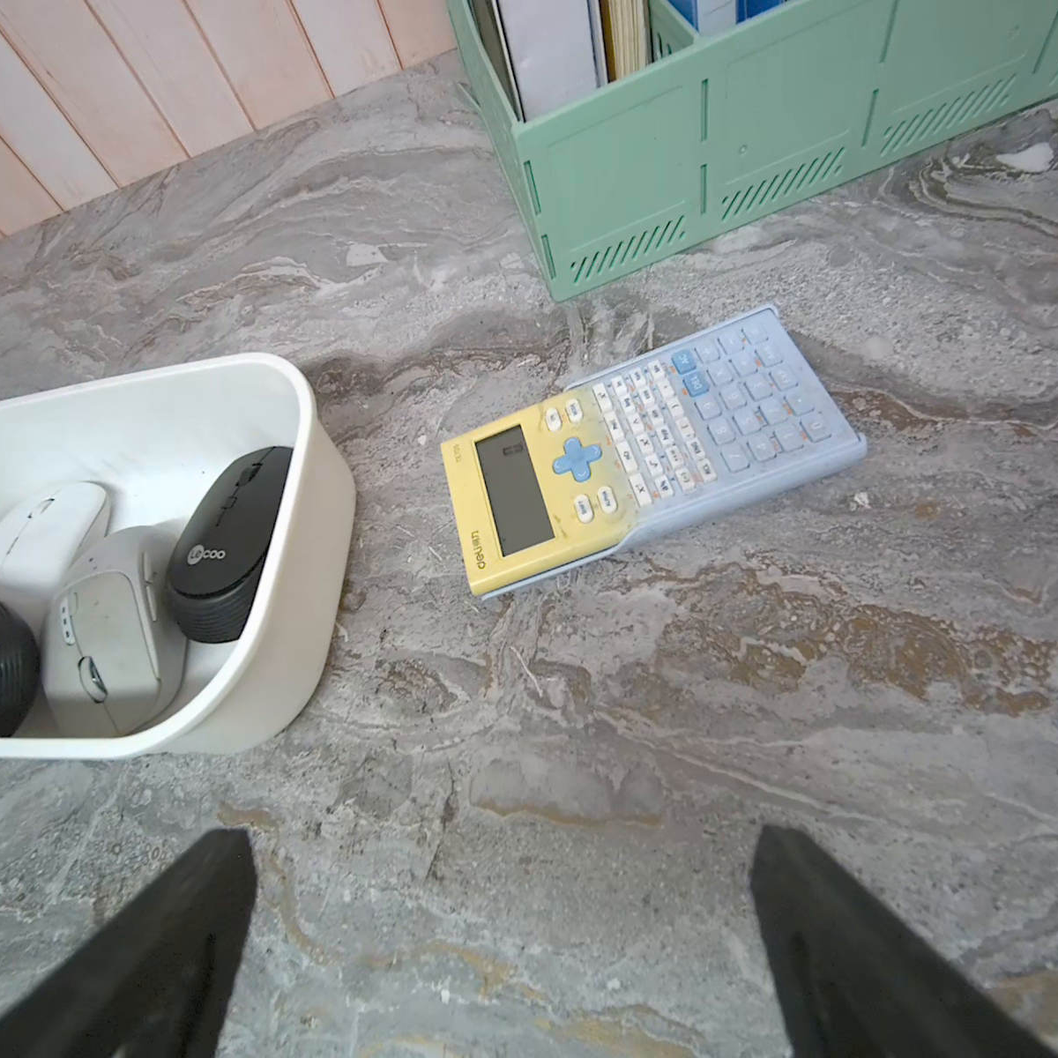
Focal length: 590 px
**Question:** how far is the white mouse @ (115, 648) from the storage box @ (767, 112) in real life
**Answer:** 36.8 cm

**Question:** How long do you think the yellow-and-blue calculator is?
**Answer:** 16.3 cm

